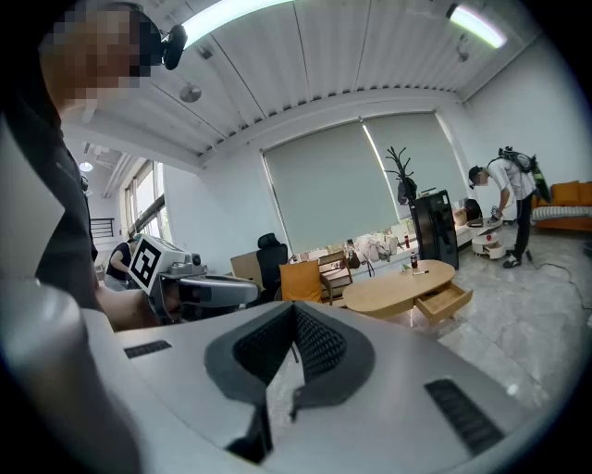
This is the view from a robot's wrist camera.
camera depth of the spot at pixel (176, 199) (metres) = 2.34
the spot at pixel (203, 195) depth (metres) = 2.20
the spot at pixel (225, 205)/the spot at pixel (210, 293) closer to camera = spot at pixel (210, 293)
the spot at pixel (314, 191) distance from lens (metres) = 2.06
3D distance between the spot at pixel (225, 205) and the spot at pixel (203, 195) (metres) = 0.54
nearer the camera, the spot at pixel (207, 233) or the spot at pixel (220, 127) = spot at pixel (220, 127)
range the spot at pixel (210, 293) to the spot at pixel (207, 233) (metres) = 2.56
